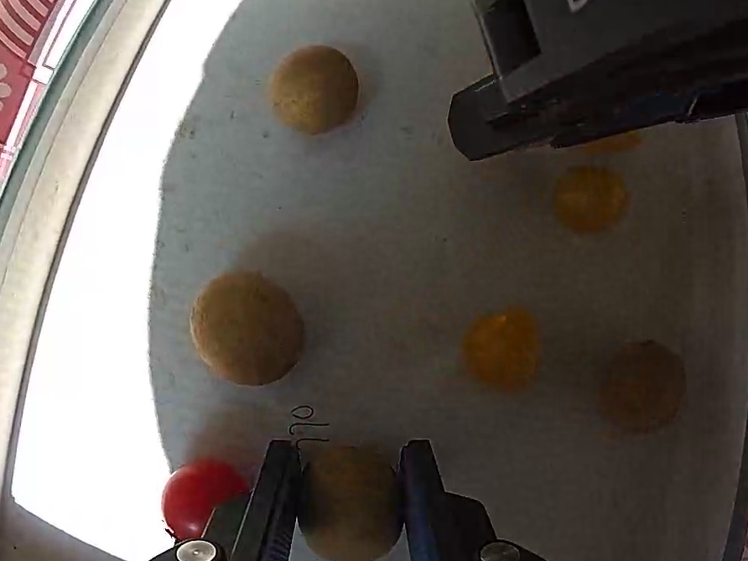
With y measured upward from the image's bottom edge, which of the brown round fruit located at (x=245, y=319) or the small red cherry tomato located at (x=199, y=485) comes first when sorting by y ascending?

the small red cherry tomato

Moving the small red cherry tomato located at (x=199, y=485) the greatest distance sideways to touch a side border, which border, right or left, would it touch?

right

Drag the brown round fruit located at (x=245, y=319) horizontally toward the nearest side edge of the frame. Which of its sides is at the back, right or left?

right

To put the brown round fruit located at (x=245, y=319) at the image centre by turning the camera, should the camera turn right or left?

left

